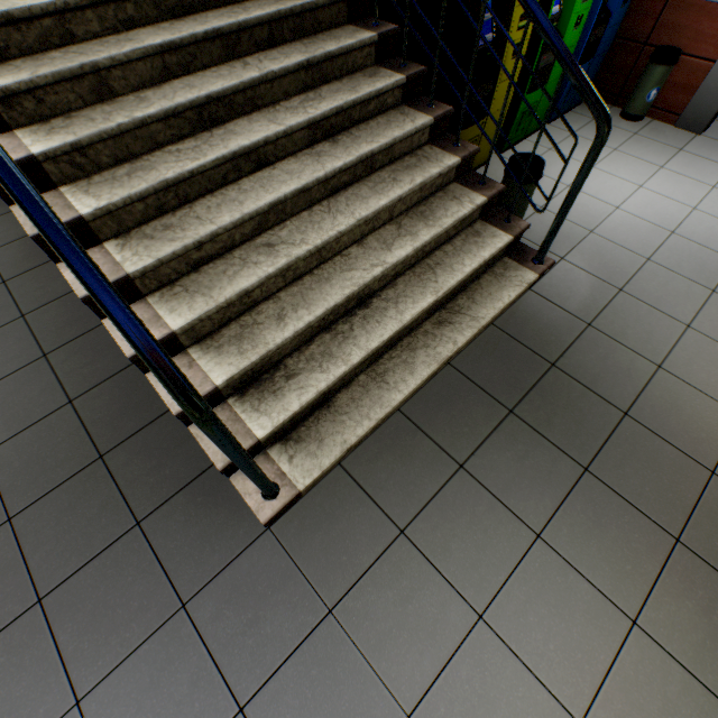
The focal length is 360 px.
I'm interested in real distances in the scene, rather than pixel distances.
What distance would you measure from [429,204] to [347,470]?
1907 millimetres

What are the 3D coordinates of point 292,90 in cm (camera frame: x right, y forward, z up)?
(-44, 234, 175)

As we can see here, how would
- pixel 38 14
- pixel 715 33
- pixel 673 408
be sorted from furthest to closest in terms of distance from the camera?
pixel 715 33 > pixel 673 408 > pixel 38 14

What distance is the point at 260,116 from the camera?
2221 millimetres

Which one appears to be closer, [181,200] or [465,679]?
[465,679]

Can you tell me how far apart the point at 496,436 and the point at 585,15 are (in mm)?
4023

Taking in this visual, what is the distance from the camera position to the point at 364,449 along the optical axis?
7.00 ft

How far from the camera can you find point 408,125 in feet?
8.20

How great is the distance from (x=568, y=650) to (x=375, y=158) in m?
2.90

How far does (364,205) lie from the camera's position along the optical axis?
229cm

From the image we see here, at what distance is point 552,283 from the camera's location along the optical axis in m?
2.86

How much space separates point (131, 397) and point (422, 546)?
6.59 ft

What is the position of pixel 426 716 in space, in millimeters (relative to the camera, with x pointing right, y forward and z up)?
(285, 1505, -1498)

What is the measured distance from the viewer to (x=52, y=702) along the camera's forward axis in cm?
154

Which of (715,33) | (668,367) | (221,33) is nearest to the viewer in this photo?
(221,33)

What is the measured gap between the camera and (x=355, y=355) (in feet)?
6.83

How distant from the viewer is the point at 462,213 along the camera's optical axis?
2.51 m

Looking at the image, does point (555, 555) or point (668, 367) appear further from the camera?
point (668, 367)

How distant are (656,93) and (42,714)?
23.0 ft

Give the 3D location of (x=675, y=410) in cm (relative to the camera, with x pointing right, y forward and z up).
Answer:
(199, 225, -32)

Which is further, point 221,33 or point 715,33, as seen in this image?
point 715,33

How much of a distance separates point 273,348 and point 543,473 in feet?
5.49

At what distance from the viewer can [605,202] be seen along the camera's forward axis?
343cm
